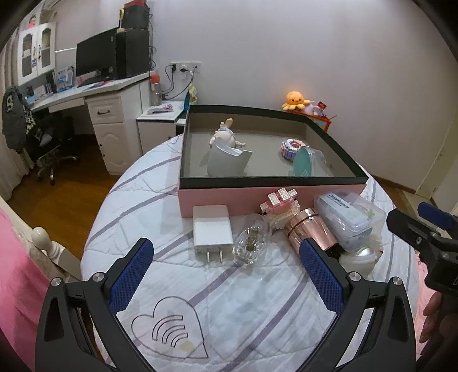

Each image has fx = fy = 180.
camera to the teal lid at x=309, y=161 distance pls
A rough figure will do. 0.23 m
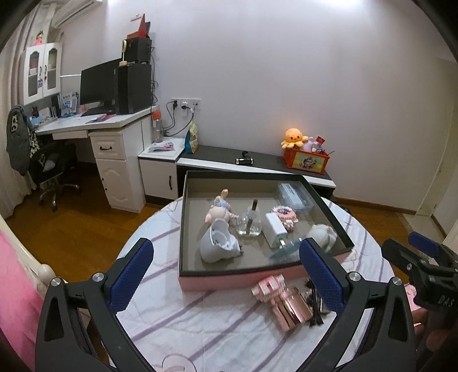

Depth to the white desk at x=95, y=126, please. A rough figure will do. 0.87 m
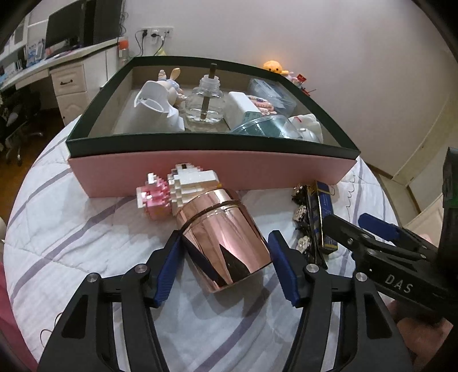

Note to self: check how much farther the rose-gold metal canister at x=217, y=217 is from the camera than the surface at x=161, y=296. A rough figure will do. 0.03 m
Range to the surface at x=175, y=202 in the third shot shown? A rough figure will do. 0.10 m
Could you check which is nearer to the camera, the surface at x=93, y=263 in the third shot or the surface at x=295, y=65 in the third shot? the surface at x=93, y=263 in the third shot
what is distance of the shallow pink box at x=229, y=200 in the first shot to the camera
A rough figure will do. 0.19 m
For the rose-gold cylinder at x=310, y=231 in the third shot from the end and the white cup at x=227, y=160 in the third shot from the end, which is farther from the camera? the white cup
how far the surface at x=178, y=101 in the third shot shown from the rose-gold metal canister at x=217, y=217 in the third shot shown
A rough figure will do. 0.17 m
